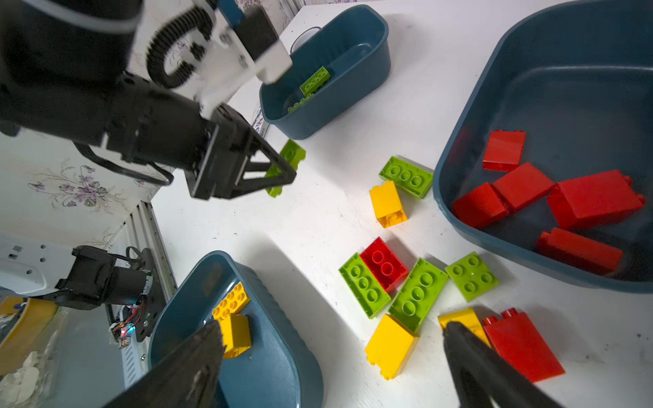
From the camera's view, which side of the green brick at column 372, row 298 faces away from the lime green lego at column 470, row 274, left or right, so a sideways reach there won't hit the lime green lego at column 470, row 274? Left
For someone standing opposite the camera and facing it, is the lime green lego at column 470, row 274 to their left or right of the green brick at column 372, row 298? Left
